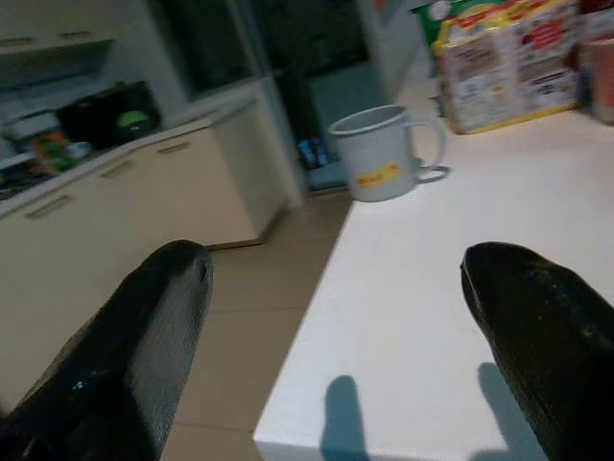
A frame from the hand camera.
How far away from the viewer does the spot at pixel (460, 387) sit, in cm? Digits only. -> 18.5
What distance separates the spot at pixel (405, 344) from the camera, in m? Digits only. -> 0.220
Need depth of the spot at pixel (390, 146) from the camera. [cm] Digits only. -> 37.4
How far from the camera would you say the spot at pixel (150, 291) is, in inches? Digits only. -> 2.8
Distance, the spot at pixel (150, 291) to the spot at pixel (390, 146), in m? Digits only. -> 0.334
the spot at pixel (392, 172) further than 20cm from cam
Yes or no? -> yes
